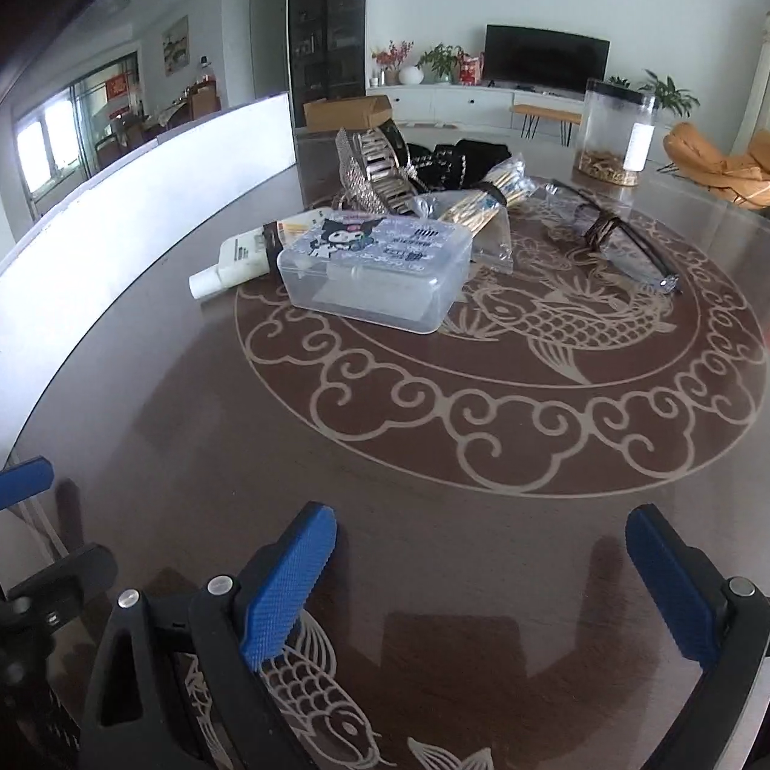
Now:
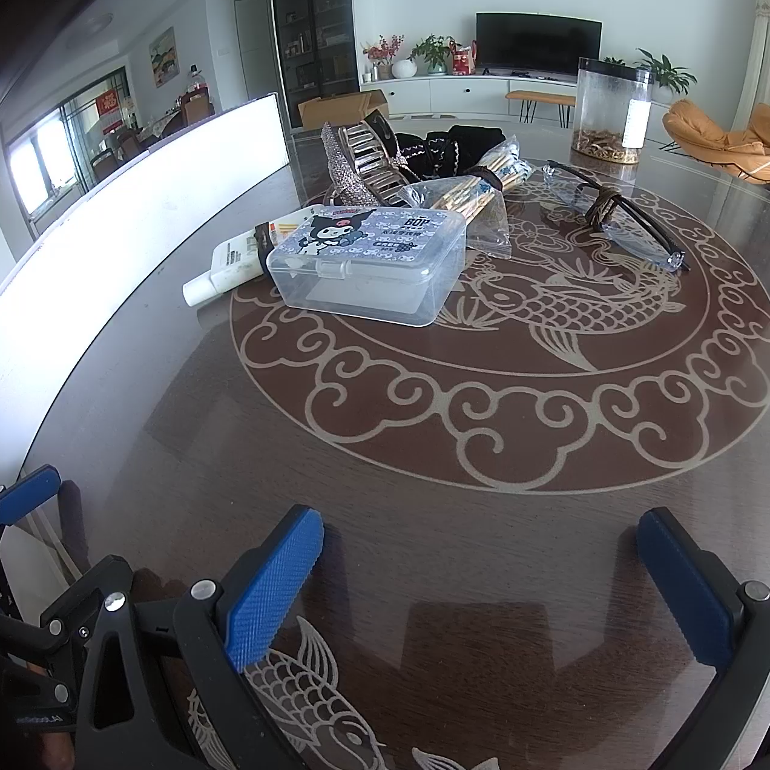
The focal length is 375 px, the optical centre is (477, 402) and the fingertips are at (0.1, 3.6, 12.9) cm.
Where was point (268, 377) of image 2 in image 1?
[273, 374]
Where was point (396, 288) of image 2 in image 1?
[403, 295]
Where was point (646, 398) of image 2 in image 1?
[636, 412]
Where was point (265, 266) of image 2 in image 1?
[274, 264]
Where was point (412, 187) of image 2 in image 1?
[421, 198]
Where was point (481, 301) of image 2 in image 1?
[483, 312]
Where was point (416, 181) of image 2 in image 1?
[425, 192]
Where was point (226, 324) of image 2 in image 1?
[231, 319]
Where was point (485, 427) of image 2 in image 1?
[484, 431]
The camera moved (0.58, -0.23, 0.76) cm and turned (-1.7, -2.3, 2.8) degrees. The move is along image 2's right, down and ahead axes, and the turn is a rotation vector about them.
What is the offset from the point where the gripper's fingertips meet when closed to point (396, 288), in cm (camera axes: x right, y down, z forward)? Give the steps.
Match in image 1: (403, 295)
Lens distortion: small
Without the rotation = (403, 295) rotated by (1.7, 2.3, -2.8) degrees = (413, 287)
Shift in x = 413 − 396 = 17 px
Pixels from centre = 413 − 477 = -64 px
Depth = (focal length × move right − pixels from centre × move ahead) / shift = (375 × 0.58 − (-64) × 0.76) / 17 = (217.5 − (-48.64)) / 17 = 266.14 / 17 = 15.7 cm
Right of the camera ≈ -3.6 cm
Down from the camera ≈ -5.0 cm
Offset = (right, down, depth) − fingertips = (-3.6, -5.0, 15.7) − (0.1, 3.6, 12.9) = (-3.7, -8.6, 2.8) cm
Is that point where the fingertips would close? no
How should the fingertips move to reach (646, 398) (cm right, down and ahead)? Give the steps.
Match in image 1: (636, 412)
Lens distortion: small
Without the rotation = (636, 412) rotated by (1.7, 2.3, -2.8) degrees = (654, 393)
Shift in x = 654 − 646 = 8 px, too small to triangulate
Estimated depth ≈ 14.5 cm
Right of the camera ≈ 7.1 cm
Down from the camera ≈ -0.2 cm
Offset = (right, down, depth) − fingertips = (7.1, -0.2, 14.5) − (0.1, 3.6, 12.9) = (7.0, -3.8, 1.6) cm
Is that point where the fingertips would close? no
